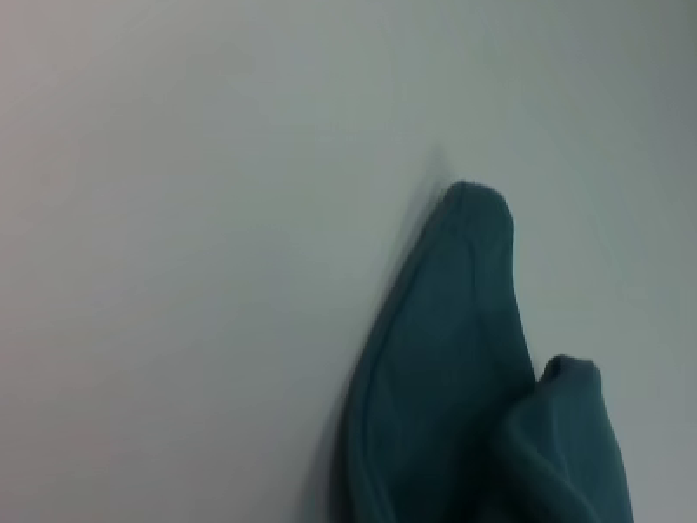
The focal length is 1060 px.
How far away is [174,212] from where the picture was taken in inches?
6.86

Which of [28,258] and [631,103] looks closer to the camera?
[28,258]

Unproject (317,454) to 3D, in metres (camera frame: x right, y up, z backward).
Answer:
(-0.006, -0.037, -0.202)

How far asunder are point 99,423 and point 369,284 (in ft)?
0.303

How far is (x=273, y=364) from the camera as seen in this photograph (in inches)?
7.61

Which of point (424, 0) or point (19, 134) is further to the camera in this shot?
point (424, 0)

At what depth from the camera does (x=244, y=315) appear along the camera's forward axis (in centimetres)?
18.8

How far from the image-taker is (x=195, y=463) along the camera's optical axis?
0.555 feet

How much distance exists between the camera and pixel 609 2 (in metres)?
0.497

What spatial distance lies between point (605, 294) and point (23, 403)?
30.7cm

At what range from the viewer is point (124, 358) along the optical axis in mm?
158

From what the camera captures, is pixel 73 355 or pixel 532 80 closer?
pixel 73 355

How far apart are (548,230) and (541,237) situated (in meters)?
0.011

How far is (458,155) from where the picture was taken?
29.2 cm

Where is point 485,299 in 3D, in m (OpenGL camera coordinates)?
(0.035, -0.010, -0.267)

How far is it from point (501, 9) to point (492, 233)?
111 mm

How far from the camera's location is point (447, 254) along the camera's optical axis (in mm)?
252
